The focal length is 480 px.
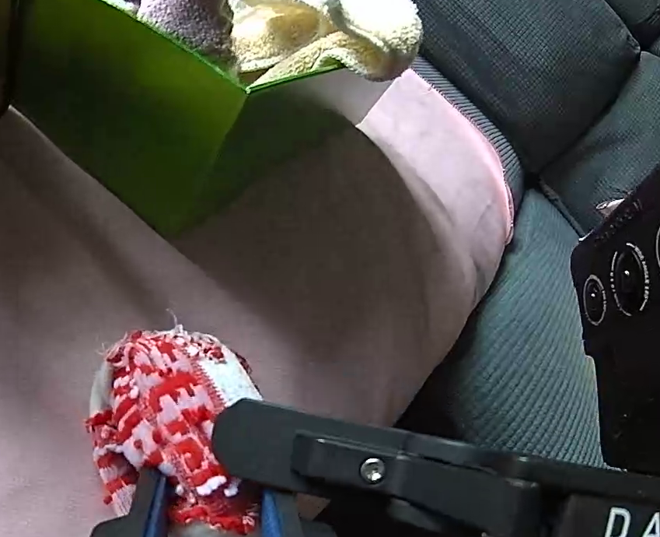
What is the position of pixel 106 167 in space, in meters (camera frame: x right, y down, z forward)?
(-0.079, -0.040, 0.159)

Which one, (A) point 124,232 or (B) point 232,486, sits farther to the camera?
(A) point 124,232

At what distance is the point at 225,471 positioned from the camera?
0.294ft

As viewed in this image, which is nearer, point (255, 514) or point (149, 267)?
point (255, 514)

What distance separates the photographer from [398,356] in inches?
8.33

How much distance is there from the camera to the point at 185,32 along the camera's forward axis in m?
0.17

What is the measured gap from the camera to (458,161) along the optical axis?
0.41 meters

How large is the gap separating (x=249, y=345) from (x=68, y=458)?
76 mm

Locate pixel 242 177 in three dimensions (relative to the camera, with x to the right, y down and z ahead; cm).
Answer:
(-3.3, -3.7, 18.5)

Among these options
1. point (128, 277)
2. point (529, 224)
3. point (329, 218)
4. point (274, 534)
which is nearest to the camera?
point (274, 534)

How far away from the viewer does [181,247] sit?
17.1 cm

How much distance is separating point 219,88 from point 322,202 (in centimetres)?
11.7

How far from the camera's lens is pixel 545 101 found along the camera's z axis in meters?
0.60

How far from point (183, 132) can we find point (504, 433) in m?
0.27

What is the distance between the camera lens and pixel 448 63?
61.9 centimetres

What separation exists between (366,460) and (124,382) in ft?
0.20

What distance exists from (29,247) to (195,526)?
0.350ft

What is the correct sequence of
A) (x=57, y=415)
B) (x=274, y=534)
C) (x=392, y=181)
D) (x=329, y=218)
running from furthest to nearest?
(x=392, y=181) → (x=329, y=218) → (x=57, y=415) → (x=274, y=534)

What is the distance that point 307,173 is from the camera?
246 millimetres

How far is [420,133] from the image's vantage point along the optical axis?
39.0cm

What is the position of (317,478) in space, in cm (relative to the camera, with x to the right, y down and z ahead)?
(-0.1, 3.7, 8.0)

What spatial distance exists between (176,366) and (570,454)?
1.069 ft

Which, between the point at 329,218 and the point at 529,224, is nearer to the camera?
the point at 329,218
